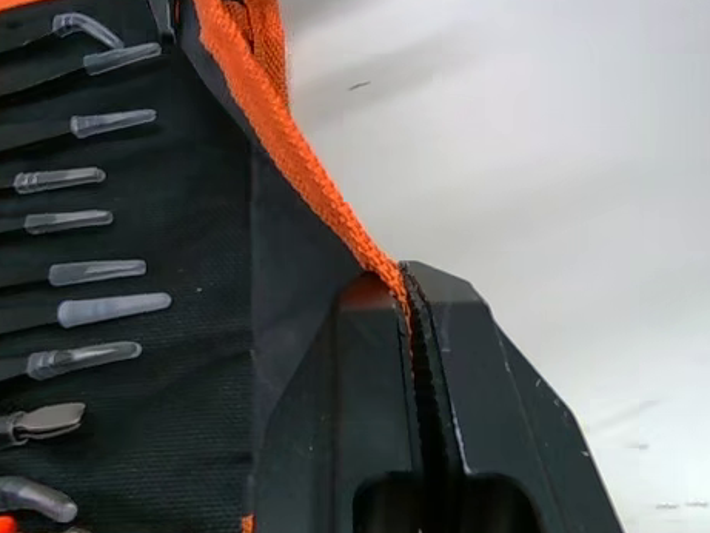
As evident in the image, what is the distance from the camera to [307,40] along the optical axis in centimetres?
19.3

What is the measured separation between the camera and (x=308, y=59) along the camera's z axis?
18.9cm

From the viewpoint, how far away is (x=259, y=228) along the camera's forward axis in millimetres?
146

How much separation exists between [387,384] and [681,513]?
0.08 m

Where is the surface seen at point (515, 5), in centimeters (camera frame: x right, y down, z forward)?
(5.0, -8.2, 18.6)

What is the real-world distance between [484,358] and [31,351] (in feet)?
0.36

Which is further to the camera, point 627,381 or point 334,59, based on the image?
point 334,59

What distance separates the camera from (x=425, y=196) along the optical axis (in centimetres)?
15.6

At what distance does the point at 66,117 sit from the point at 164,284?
2.70 inches

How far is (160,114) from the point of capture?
16.7cm

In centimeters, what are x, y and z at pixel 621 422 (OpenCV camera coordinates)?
(5.1, 3.0, 12.0)

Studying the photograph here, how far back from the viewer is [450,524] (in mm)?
64

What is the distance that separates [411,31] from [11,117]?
12.6cm

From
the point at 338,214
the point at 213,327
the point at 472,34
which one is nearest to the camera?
the point at 338,214

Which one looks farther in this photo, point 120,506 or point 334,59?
point 334,59

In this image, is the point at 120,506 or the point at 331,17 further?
the point at 331,17

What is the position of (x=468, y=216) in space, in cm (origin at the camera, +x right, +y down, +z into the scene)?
(2.8, -1.3, 15.0)

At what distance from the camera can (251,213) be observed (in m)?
0.15

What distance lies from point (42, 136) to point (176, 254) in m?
0.06

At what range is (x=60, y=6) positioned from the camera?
19.5cm

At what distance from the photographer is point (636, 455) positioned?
0.383ft

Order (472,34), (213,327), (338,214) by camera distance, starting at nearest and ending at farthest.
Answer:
(338,214)
(213,327)
(472,34)

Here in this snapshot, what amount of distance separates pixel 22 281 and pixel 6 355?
0.02 m
